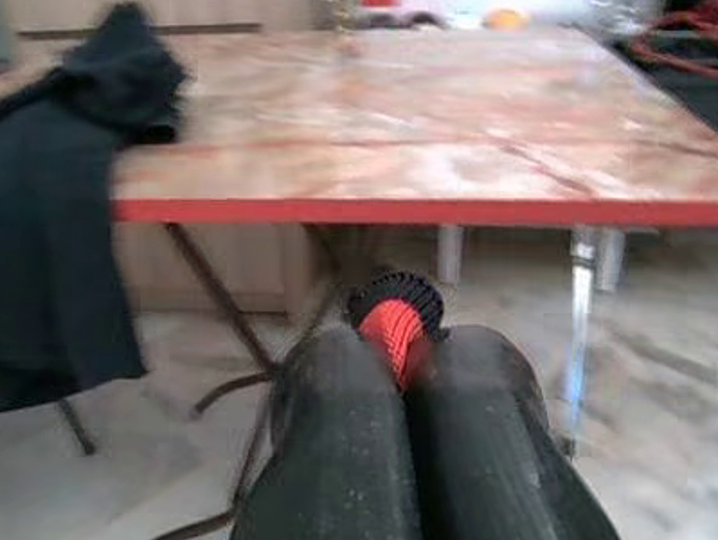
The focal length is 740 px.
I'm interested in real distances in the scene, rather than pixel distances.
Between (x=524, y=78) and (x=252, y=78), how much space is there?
33.0 centimetres

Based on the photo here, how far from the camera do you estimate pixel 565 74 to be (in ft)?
2.865

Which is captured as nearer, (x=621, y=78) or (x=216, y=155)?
(x=216, y=155)

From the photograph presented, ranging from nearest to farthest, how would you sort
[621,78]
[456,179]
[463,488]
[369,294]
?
[463,488]
[369,294]
[456,179]
[621,78]

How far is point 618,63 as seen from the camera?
916 millimetres

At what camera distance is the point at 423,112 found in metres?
0.730

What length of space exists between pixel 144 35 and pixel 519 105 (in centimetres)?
36.6

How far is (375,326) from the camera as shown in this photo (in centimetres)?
9.7

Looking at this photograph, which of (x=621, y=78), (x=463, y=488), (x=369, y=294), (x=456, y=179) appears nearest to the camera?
(x=463, y=488)

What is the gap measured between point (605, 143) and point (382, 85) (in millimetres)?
314

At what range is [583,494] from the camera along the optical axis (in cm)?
6.4

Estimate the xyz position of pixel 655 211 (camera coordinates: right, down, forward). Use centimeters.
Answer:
(20.7, -4.0, 51.0)

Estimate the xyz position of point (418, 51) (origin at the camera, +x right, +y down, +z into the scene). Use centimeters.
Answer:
(8.3, -30.6, 103.7)

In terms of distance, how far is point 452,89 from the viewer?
2.707ft

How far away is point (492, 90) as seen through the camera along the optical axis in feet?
2.656

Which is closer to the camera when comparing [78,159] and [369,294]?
[369,294]

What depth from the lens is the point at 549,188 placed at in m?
0.530

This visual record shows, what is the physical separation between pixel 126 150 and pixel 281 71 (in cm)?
33.4

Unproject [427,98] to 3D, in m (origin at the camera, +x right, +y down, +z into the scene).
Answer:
(0.073, -0.182, 0.784)

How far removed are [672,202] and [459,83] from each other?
0.392 m

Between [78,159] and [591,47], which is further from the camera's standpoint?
[591,47]

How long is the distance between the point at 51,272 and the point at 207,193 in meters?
0.133

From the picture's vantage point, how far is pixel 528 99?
75.9 centimetres
